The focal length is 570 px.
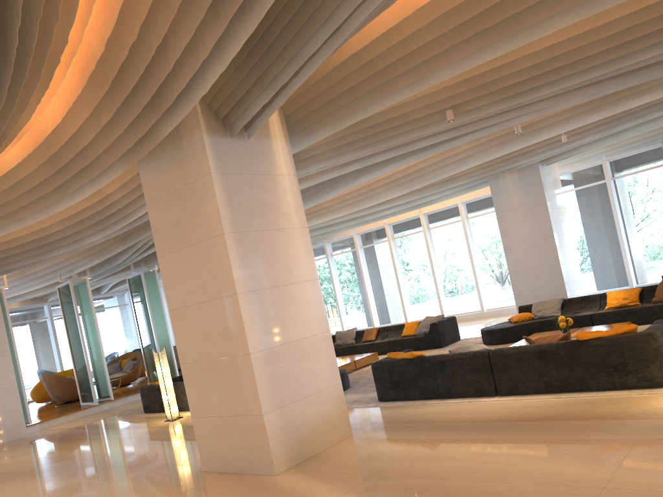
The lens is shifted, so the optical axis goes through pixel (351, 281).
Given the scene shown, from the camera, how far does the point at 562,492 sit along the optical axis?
395 cm

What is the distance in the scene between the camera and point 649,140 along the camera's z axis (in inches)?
526

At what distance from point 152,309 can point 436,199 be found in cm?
866

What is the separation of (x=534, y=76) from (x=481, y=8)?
2.28 meters

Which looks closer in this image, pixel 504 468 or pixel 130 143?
pixel 504 468

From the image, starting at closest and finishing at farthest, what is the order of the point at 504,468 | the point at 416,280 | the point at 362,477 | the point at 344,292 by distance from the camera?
the point at 504,468, the point at 362,477, the point at 416,280, the point at 344,292

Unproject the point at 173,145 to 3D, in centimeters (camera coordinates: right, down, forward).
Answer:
(-191, -146, 615)

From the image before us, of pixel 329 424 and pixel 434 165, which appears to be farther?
pixel 434 165

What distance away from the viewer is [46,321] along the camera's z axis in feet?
68.5

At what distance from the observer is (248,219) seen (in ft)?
20.0

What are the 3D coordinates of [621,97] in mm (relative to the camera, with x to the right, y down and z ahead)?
(4166, -2839, 8844)

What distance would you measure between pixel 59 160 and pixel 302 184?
3.99 metres

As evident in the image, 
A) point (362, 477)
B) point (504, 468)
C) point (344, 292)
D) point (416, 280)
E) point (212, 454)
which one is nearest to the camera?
point (504, 468)

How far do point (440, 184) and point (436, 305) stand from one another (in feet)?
18.6

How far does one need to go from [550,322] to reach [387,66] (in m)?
6.78

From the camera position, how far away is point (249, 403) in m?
5.88

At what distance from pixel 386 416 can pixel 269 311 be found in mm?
2277

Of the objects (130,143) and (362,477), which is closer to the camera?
(362,477)

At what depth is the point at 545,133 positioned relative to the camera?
9.91 m

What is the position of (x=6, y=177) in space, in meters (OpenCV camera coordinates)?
(-4.30, -1.30, 7.17)

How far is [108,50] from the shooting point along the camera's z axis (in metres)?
4.81

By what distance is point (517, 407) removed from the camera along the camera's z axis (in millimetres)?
6381

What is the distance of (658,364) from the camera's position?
5.84 metres
